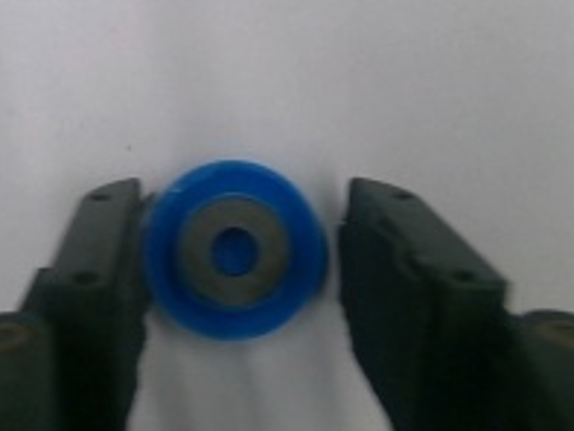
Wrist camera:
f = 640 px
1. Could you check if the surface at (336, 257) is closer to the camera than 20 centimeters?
yes
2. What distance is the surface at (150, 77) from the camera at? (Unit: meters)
0.108 meters, roughly.
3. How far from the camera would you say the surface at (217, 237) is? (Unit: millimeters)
It's 104 millimeters away.
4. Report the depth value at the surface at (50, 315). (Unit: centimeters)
6.4 centimeters or so.
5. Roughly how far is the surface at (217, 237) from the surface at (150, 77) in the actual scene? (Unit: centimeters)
It comes to 3.1 centimeters.
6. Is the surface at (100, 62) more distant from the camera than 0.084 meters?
yes
